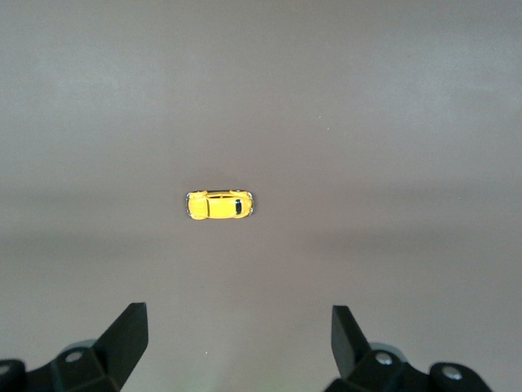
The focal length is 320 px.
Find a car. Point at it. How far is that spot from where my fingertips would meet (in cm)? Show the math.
Where the fingertips would meet: at (242, 312), depth ~ 16.4 cm
Car: at (214, 204), depth ~ 50.9 cm
Forward = object depth - fingertip depth = 50.9 - 16.4 = 34.5 cm
Right of the fingertips ~ -6.7 cm
Down from the fingertips ~ -4.8 cm
Distance = sqrt(forward**2 + right**2 + down**2) = sqrt(34.5**2 + (-6.7)**2 + (-4.8)**2) = 35.5 cm
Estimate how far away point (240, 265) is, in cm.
56.8
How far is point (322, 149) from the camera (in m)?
0.52
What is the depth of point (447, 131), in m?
0.51
